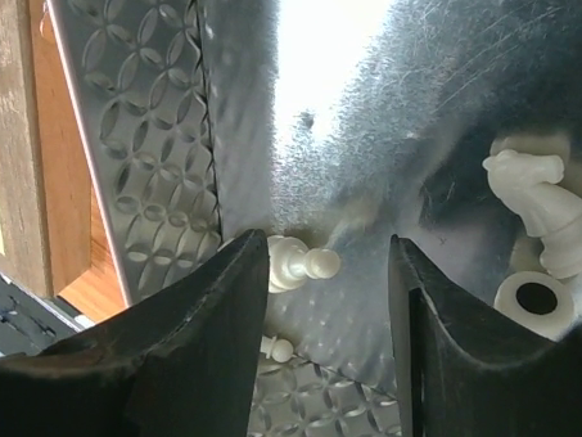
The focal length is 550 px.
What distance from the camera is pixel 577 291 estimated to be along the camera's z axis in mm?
138

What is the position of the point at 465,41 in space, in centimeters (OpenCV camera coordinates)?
(3.9, -4.0, 11.8)

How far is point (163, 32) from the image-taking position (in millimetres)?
142

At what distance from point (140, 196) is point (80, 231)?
0.355 ft

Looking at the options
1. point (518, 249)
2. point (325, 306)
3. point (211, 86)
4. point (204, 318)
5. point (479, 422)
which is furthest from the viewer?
point (325, 306)

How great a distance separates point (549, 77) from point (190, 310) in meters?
0.09

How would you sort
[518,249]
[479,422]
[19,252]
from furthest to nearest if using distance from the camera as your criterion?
1. [19,252]
2. [518,249]
3. [479,422]

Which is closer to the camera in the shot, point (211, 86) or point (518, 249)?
point (518, 249)

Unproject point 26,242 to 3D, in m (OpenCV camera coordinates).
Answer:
(-0.108, 0.009, 0.239)

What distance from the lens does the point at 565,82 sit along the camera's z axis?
0.11 metres

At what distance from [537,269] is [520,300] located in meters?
0.01

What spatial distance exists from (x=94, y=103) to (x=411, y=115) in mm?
75

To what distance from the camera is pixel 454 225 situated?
0.15 meters

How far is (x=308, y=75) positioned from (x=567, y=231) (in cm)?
7.5

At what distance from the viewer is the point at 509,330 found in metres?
0.08

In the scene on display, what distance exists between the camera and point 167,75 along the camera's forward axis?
14.9 centimetres

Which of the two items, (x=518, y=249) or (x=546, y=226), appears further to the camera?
(x=518, y=249)

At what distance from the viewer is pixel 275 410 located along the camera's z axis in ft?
0.66

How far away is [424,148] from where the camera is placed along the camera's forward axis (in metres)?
0.14

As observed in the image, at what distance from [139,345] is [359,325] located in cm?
12.2

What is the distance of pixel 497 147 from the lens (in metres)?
0.13

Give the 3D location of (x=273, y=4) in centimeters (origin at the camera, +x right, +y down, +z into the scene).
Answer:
(-0.4, -5.5, 13.8)

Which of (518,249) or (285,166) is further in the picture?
(285,166)
